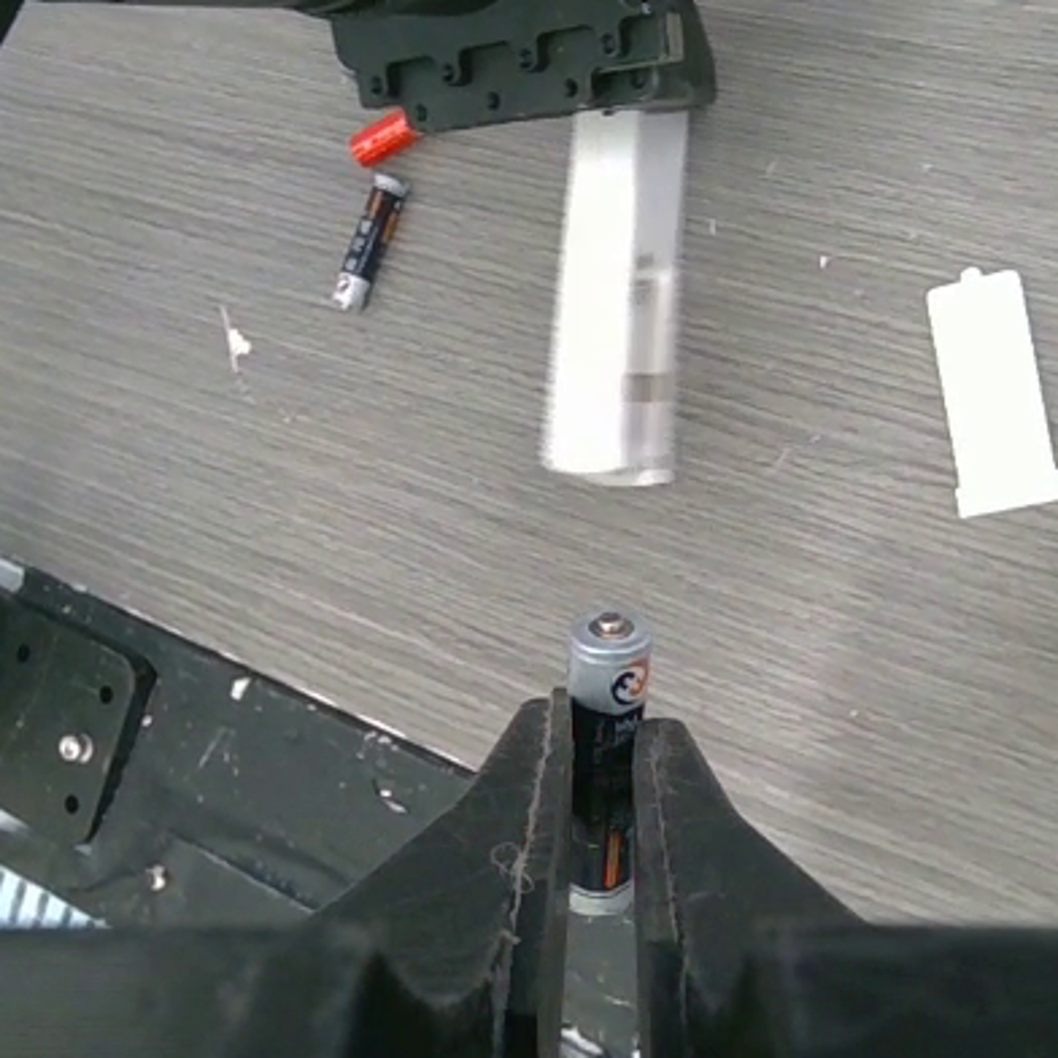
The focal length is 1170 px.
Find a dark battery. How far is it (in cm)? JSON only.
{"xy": [387, 201], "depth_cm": 36.5}
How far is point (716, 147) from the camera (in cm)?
33.6
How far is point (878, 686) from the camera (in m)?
0.31
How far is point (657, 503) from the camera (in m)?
0.34
